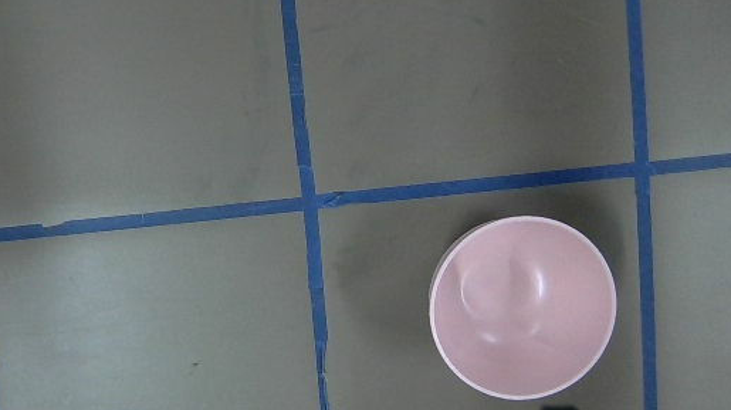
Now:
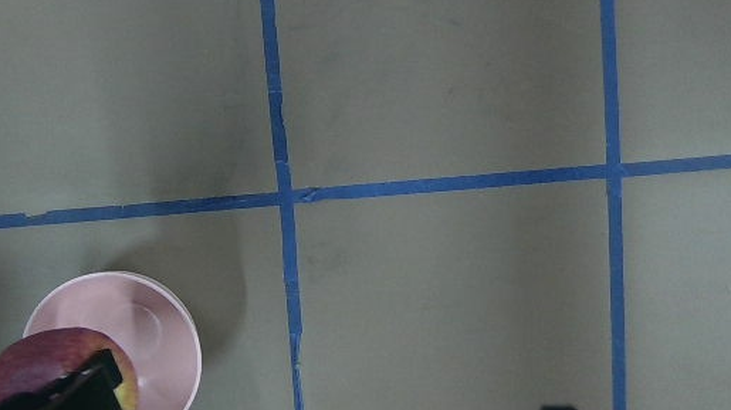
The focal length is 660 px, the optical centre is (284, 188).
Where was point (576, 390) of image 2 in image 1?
[607, 393]
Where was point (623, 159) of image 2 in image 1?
[652, 157]
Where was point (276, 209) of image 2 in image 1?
[299, 214]
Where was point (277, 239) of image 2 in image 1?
[301, 245]
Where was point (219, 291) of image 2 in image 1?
[242, 300]
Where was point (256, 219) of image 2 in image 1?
[279, 225]
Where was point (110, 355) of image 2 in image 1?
moved
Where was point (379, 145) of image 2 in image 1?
[404, 147]
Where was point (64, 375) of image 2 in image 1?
moved
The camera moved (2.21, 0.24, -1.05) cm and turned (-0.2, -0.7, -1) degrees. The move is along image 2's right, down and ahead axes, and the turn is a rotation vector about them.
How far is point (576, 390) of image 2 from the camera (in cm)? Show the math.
In image 1: (607, 393)
Lens distortion: small
Without the rotation = (607, 393) rotated by (0.2, 0.7, 1) degrees = (613, 397)
Shift in x = 613 - 576 = 37 px
Pixels from centre = 613 - 284 = 329 px
Depth = (focal length × move right - pixels from centre × move ahead) / shift = (660 × 2.21 - 329 × (-1.05)) / 37 = (1458.6 - (-345.45)) / 37 = 1804.05 / 37 = 48.8 cm
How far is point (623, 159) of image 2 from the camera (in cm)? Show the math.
In image 1: (652, 157)
Lens distortion: small
Without the rotation = (652, 157) rotated by (0.2, 0.7, 1) degrees = (663, 161)
Shift in x = 663 - 623 = 40 px
Pixels from centre = 663 - 284 = 379 px
Depth = (focal length × move right - pixels from centre × move ahead) / shift = (660 × 2.21 - 379 × (-1.05)) / 40 = (1458.6 - (-397.95)) / 40 = 1856.55 / 40 = 46.4 cm
